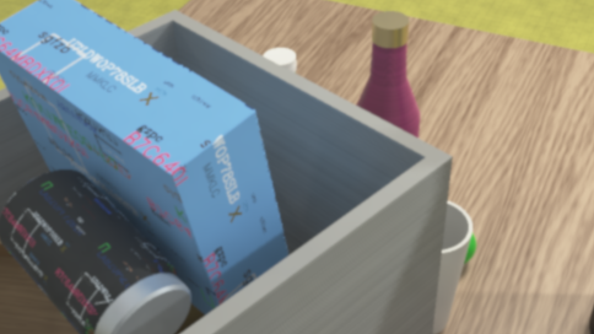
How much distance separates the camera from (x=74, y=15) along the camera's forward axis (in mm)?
549

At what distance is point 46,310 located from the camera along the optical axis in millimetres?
601

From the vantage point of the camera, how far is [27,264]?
0.51 metres

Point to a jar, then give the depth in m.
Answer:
(93, 265), 0.479 m

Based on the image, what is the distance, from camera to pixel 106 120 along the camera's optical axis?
0.47 meters

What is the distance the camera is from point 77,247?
48.7cm

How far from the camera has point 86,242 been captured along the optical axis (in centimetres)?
48.8

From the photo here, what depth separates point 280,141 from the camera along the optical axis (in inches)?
26.51

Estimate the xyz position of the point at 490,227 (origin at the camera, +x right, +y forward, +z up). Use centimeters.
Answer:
(19.3, 81.1, -6.1)

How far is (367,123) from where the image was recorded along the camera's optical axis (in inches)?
22.92
